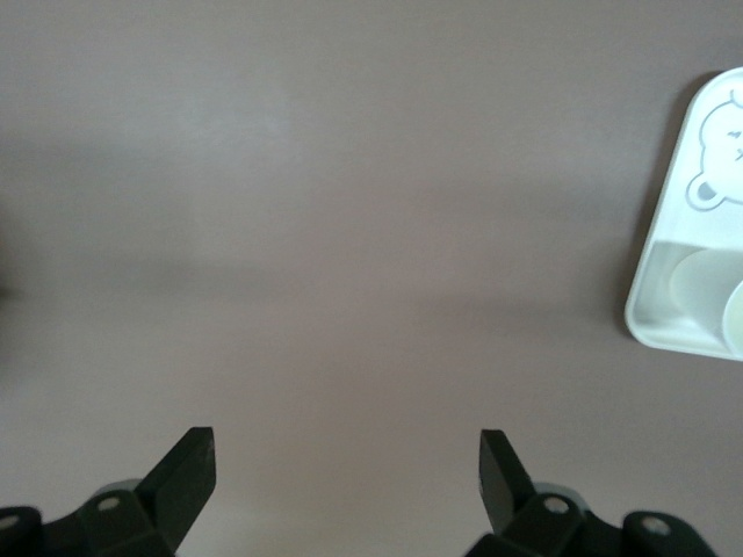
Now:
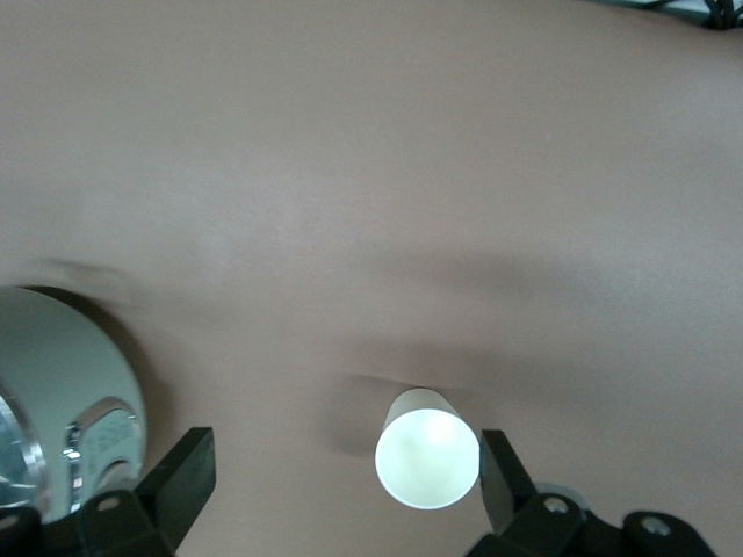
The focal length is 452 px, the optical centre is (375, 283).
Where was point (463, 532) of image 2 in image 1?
[285, 357]
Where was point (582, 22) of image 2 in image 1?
out of view
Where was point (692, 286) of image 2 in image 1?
[505, 68]
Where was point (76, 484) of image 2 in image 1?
out of view
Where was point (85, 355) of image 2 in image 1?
out of view
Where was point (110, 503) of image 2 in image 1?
on the gripper
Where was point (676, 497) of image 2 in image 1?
[499, 311]
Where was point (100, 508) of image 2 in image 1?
on the gripper
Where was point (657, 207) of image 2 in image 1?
out of view
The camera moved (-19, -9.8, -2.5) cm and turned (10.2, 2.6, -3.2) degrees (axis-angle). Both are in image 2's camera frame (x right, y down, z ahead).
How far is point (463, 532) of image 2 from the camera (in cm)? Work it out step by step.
Match in image 1: (285, 357)
Lens distortion: small
Corrected for the turn = (285, 357) rotated by (-10.2, -2.6, 3.2) degrees = (252, 438)
Shift in x = 252 - 463 = -211 px
Pixels from centre = 252 - 375 = -123 px
Depth = (focal length * move right - pixels from centre * move ahead) / shift = (452 * (-19) - (-123) * (-2.5)) / (-211) = (-8588 - 307.5) / (-211) = -8895.5 / (-211) = 42.2 cm
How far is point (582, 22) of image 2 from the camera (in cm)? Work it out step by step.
Match in image 1: out of view, so can't triangulate
Depth by eye ≈ 37.9 cm
